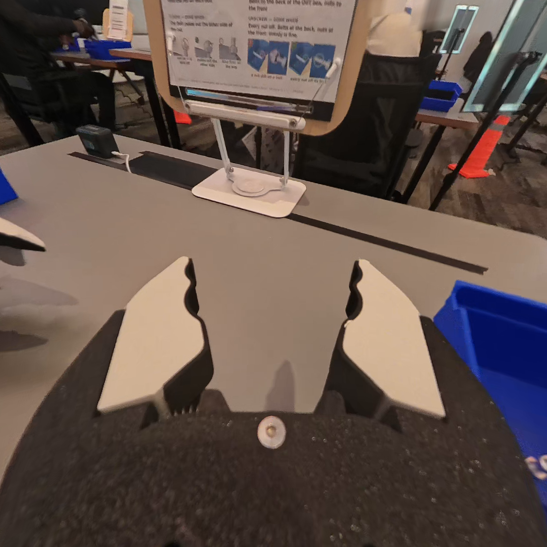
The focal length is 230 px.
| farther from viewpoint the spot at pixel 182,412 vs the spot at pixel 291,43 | spot at pixel 291,43 |
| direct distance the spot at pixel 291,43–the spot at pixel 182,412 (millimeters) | 438 |
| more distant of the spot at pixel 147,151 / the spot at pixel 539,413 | spot at pixel 147,151 |
